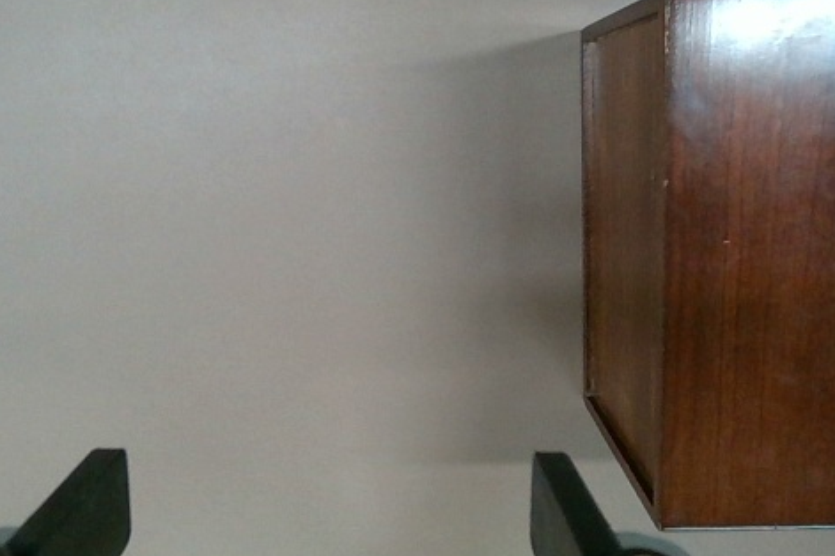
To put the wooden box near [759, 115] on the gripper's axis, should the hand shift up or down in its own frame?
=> Up.
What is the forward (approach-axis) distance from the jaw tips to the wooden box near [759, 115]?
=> 24.9 centimetres.
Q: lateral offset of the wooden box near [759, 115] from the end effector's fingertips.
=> Right 23.8 centimetres.
